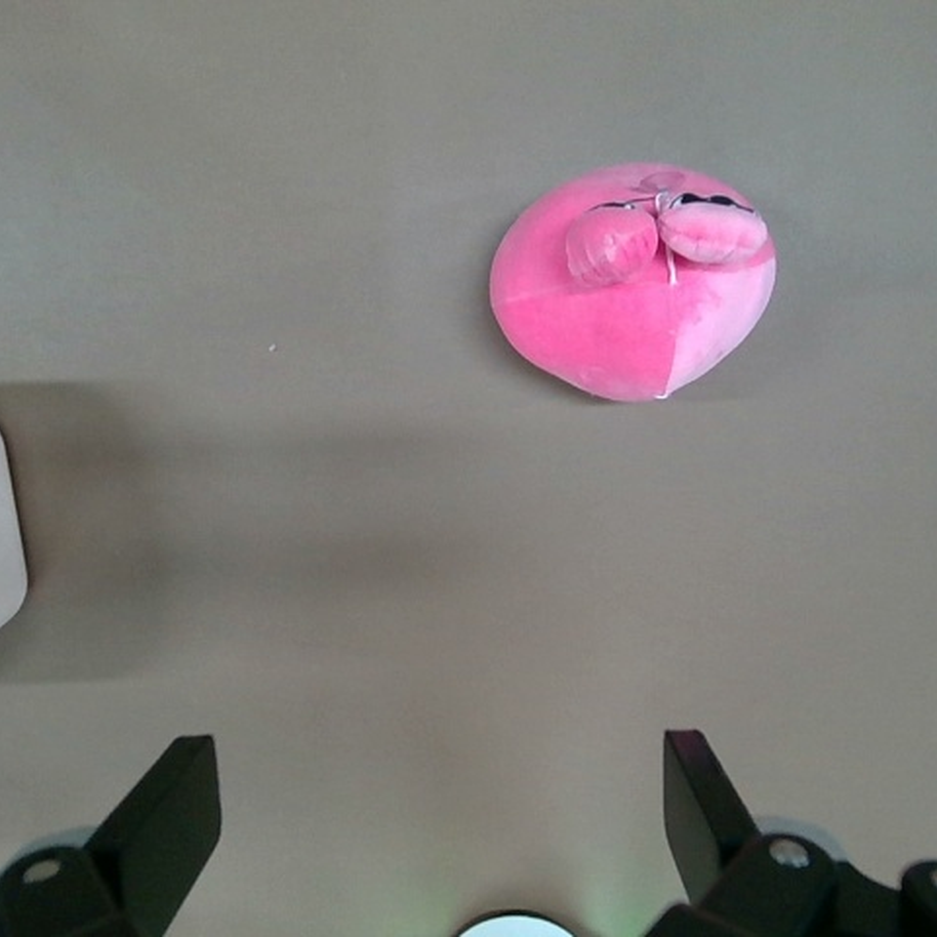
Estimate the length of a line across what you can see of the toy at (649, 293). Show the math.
Physical size ≈ 15.3 cm
Opposite edges: (550, 193), (718, 362)
Size in the image = √((718 − 550)² + (362 − 193)²) = 238 px
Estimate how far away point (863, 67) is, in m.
0.546
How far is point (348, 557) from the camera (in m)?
0.630
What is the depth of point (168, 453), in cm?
61.4
